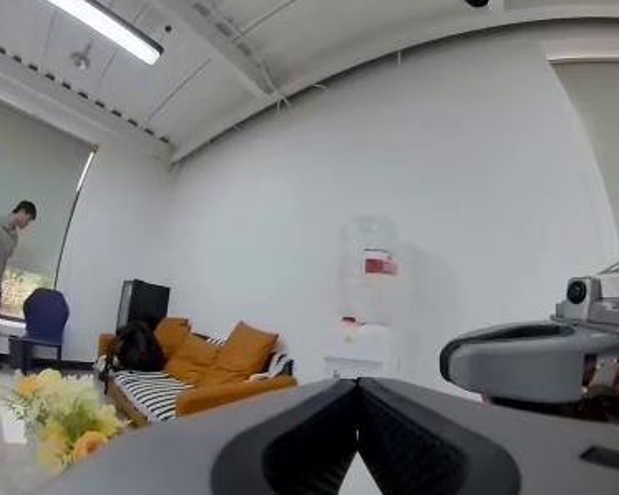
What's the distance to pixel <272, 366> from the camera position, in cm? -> 140.5 centimetres
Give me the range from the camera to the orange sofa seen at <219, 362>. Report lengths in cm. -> 145.5 centimetres
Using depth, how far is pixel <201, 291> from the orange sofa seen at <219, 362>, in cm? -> 90.8 centimetres
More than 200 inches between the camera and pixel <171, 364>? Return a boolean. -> false
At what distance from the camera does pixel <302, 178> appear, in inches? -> 70.5 inches
